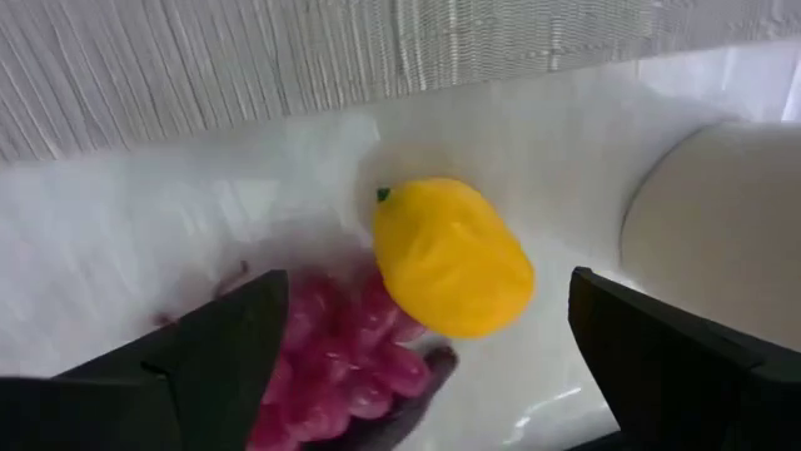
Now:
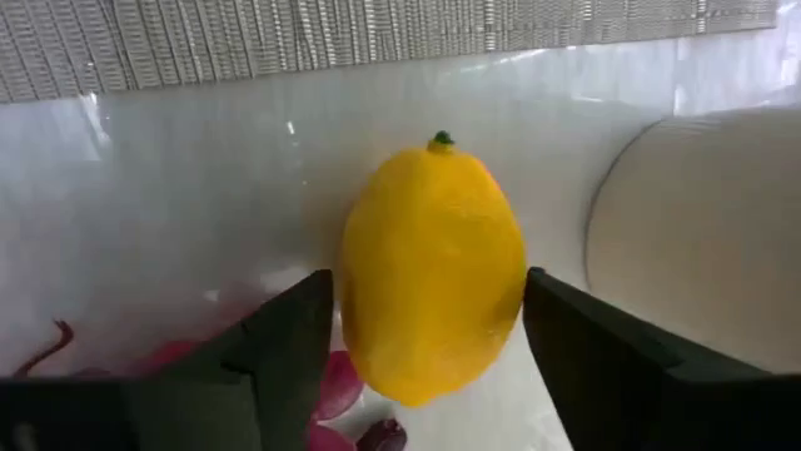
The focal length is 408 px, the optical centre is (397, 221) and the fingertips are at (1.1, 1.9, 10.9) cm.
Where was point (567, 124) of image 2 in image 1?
[619, 125]
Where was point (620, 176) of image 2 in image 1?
[661, 176]
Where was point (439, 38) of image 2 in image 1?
[509, 63]
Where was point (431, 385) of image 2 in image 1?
[479, 323]
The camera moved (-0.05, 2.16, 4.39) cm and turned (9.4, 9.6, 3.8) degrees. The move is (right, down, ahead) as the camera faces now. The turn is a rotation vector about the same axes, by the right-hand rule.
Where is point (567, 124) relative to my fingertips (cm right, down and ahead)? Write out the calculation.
Same point in image 1: (619, 125)
Lens distortion: small
Corrected for the turn = (619, 125) rotated by (-9.4, -9.6, -3.8) degrees = (529, 187)
Shift in y = 187 − 124 = 63 px
Pixels from centre = 187 − 221 = -34 px
Depth = (focal length × move down − pixels from centre × move ahead) ÷ shift = (408 × 2.16 − (-34) × 4.39) ÷ 63 = (881.28 − (-149.26)) ÷ 63 = 1030.54 ÷ 63 = 16.4 cm
Right of the camera = (x − centre x) × depth ÷ focal length = (567 − 397) × 16.4 ÷ 408 = 6.8 cm
Down from the camera = (y − centre y) × depth ÷ focal length = (124 − 221) × 16.4 ÷ 408 = -3.9 cm
From the fingertips = (right, down, depth) − fingertips = (6.8, -3.9, 16.4) − (1.1, 1.9, 10.9) = (5.7, -5.8, 5.5) cm
Between the fingers? no
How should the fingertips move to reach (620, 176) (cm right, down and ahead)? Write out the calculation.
Same point in image 1: (661, 176)
Lens distortion: small
Corrected for the turn = (661, 176) rotated by (-9.4, -9.6, -3.8) degrees = (570, 231)
Shift in y = 231 − 176 = 55 px
Pixels from centre = 231 − 221 = 10 px
Depth = (focal length × move down − pixels from centre × move ahead) ÷ shift = (408 × 2.16 − 10 × 4.39) ÷ 55 = (881.28 − 43.9) ÷ 55 = 837.38 ÷ 55 = 15.2 cm
Right of the camera = (x − centre x) × depth ÷ focal length = (620 − 397) × 15.2 ÷ 408 = 8.3 cm
Down from the camera = (y − centre y) × depth ÷ focal length = (176 − 221) × 15.2 ÷ 408 = -1.7 cm
From the fingertips = (right, down, depth) − fingertips = (8.3, -1.7, 15.2) − (1.1, 1.9, 10.9) = (7.2, -3.6, 4.3) cm
Between the fingers? no
